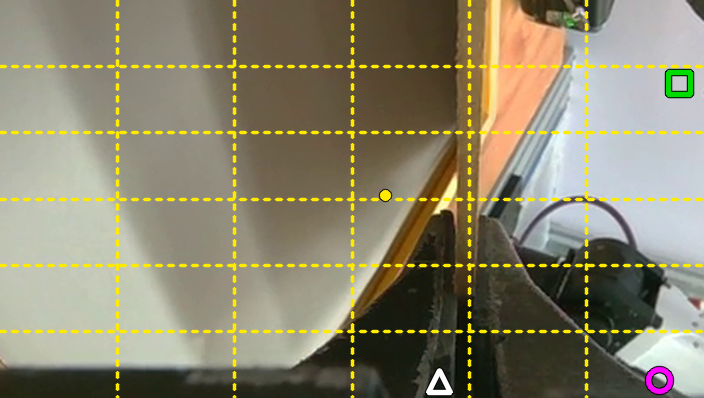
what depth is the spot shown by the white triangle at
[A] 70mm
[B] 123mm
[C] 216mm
A
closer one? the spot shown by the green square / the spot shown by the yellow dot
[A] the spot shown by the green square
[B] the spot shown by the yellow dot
B
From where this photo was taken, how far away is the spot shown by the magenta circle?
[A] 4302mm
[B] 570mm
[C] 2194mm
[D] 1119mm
B
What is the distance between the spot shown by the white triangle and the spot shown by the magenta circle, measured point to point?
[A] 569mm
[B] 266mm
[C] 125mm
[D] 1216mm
A
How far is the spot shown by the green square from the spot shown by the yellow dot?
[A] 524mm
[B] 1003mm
A
